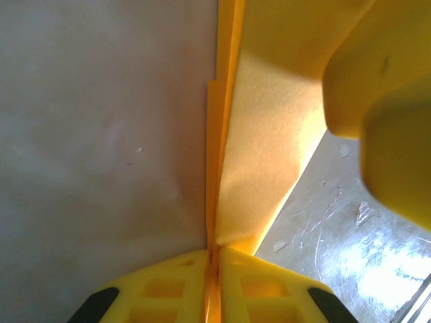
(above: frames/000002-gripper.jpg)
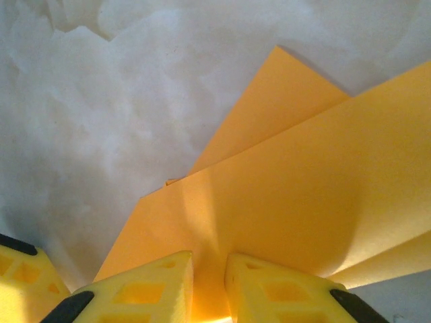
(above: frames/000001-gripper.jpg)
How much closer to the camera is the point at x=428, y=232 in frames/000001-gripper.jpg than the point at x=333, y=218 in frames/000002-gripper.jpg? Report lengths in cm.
6.4 cm.

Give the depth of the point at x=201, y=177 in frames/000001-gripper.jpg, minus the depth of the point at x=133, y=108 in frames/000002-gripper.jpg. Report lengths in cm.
2.0 cm.

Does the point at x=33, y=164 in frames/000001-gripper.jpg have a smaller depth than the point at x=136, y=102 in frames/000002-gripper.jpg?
Nope.

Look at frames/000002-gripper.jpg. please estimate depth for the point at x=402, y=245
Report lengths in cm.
17.5 cm.

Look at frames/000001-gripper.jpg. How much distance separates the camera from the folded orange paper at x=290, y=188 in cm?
7.9 cm.

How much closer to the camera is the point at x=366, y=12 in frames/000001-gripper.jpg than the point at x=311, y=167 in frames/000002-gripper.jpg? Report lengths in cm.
5.0 cm.

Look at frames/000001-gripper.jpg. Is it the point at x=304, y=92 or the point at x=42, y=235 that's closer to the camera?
The point at x=304, y=92.

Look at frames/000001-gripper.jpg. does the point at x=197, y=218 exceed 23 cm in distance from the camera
Nope.

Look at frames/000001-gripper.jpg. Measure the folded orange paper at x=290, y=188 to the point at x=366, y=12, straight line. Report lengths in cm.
4.9 cm.

